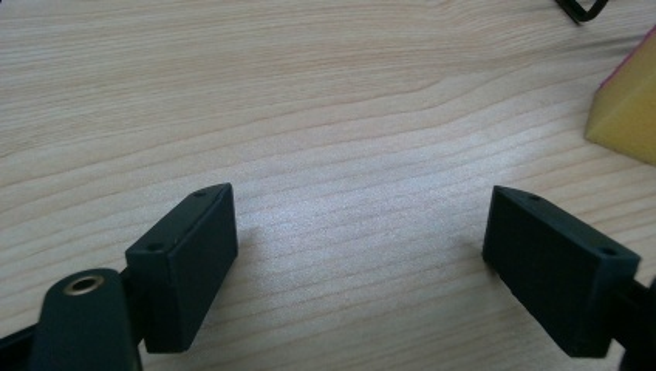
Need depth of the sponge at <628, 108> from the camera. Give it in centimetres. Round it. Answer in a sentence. Along the camera's viewing axis, the sponge at <628, 108> is 11 centimetres out.
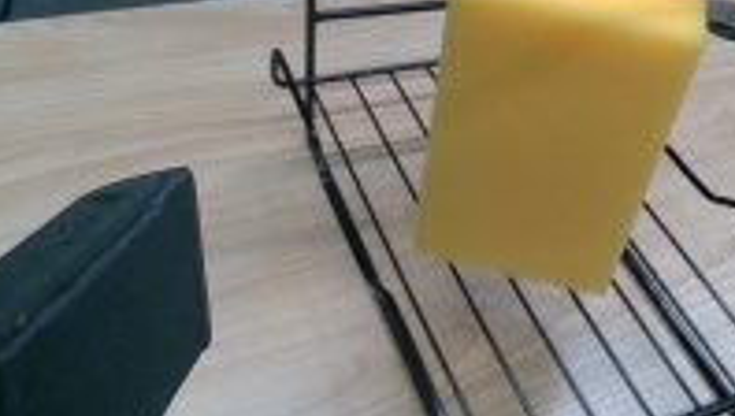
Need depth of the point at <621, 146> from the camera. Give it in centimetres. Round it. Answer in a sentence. Along the camera's viewing axis, the point at <621, 146> is 22 centimetres out.
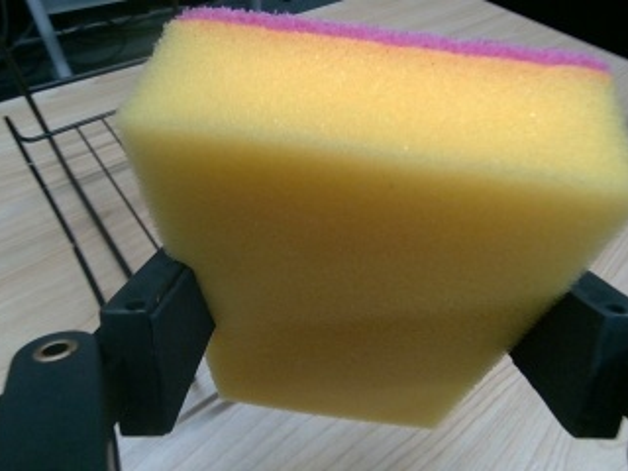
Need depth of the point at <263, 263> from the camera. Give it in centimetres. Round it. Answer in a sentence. Along the camera's viewing axis, the point at <263, 263> is 6 centimetres out.
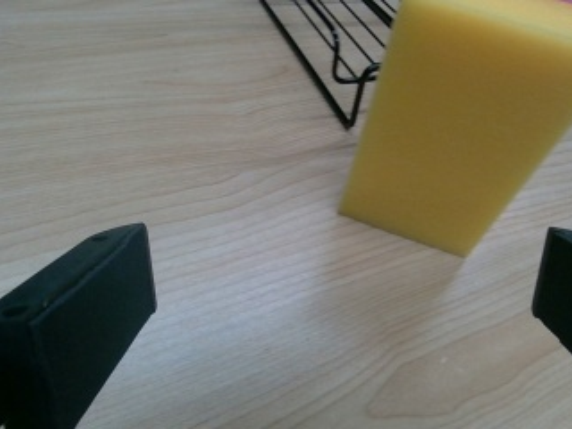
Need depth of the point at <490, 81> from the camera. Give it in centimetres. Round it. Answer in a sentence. Along the camera's viewing axis, the point at <490, 81> is 13 centimetres out.
